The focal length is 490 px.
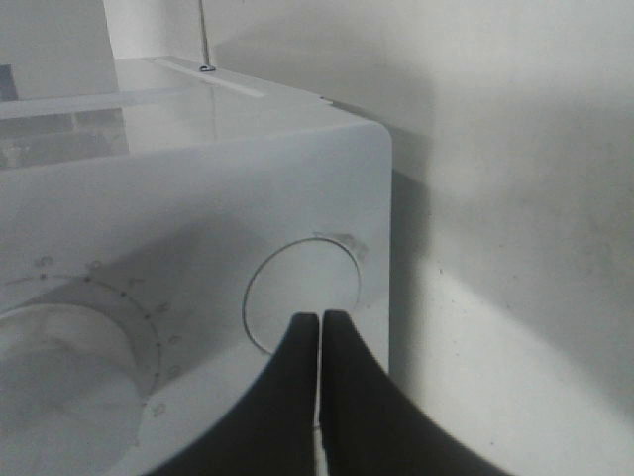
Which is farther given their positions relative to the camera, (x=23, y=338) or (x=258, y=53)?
(x=258, y=53)

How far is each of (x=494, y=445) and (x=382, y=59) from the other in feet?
0.401

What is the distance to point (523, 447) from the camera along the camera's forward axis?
13.4 centimetres

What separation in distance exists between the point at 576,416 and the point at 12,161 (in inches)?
5.33

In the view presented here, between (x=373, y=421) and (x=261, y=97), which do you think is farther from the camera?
(x=261, y=97)

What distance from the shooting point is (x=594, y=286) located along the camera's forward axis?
106 mm

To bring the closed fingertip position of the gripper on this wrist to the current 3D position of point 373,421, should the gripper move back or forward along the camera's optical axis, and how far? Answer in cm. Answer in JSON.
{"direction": "back", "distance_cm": 4.7}

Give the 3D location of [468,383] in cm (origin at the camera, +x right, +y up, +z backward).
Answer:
(4.6, -5.0, -15.1)

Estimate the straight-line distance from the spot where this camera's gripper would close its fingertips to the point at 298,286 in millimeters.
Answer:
19

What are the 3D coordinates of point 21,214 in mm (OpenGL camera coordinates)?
(-58, 1, -98)

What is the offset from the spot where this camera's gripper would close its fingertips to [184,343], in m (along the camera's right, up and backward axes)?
(-0.033, 0.001, -0.002)

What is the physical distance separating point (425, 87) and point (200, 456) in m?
0.116

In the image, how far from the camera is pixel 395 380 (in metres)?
0.190

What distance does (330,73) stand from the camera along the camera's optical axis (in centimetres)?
19.5

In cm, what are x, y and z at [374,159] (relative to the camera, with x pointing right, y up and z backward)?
(1.5, 1.6, -13.2)

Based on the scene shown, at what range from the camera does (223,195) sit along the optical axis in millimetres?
115

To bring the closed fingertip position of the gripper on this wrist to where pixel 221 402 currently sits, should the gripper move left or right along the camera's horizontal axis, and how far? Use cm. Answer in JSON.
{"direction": "left", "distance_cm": 2.6}

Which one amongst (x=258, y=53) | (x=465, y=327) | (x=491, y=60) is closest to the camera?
(x=491, y=60)

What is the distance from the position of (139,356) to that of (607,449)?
107 millimetres

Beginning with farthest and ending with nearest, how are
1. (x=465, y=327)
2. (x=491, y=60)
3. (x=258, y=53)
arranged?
(x=258, y=53) > (x=465, y=327) > (x=491, y=60)

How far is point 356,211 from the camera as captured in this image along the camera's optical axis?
13.4cm

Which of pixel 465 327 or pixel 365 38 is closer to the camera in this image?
pixel 465 327

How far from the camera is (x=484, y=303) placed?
0.138 m

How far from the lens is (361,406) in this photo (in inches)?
3.06

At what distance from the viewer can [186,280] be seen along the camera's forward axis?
11.7 cm

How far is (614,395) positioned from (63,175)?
4.82 inches

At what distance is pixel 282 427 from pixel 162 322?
57mm
